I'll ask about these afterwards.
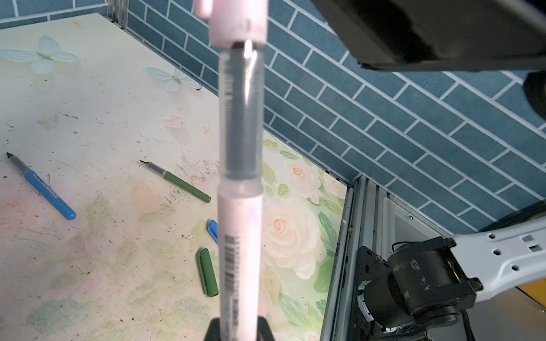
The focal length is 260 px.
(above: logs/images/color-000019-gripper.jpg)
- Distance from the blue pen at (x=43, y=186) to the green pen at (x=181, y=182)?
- Approximately 6.9 inches
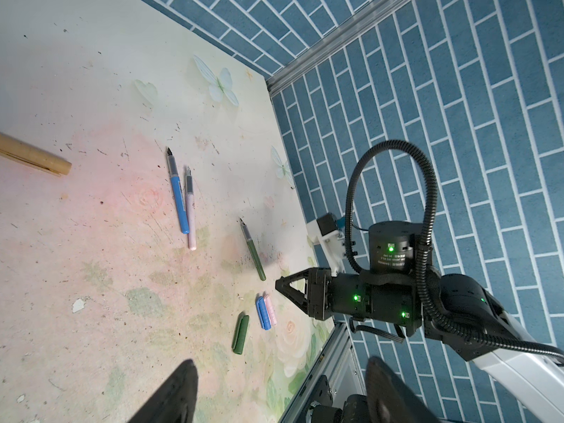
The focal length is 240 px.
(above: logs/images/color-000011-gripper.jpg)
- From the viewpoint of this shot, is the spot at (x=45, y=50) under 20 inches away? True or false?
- True
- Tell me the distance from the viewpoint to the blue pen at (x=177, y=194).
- Approximately 13.8 inches
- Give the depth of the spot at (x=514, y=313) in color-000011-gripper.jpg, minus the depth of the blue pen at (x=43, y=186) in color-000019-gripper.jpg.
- 9.4 inches
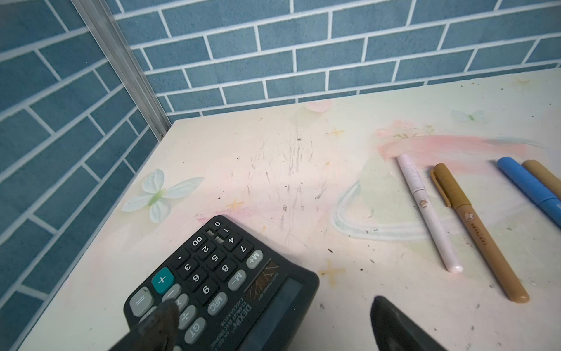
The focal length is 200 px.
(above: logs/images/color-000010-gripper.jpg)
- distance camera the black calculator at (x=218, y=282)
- Approximately 6.7 inches
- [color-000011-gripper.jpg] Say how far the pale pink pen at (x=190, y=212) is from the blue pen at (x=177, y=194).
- Approximately 1.2 inches
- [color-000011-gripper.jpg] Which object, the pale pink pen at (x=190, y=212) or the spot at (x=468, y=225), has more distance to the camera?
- The spot at (x=468, y=225)
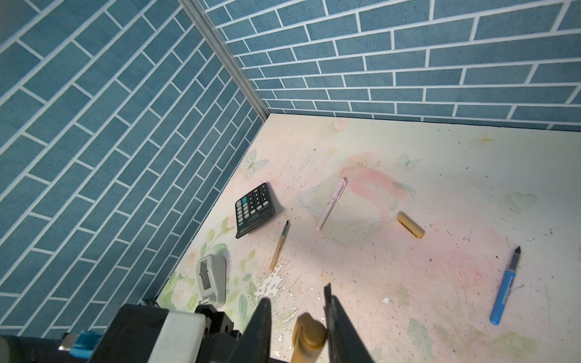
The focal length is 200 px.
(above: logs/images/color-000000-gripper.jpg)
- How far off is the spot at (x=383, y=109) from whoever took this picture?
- Approximately 21.5 inches
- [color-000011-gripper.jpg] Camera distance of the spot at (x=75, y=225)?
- Approximately 9.7 inches
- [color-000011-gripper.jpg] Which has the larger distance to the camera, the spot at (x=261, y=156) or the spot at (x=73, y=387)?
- The spot at (x=261, y=156)
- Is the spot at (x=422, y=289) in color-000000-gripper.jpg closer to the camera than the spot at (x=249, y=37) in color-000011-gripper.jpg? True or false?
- True
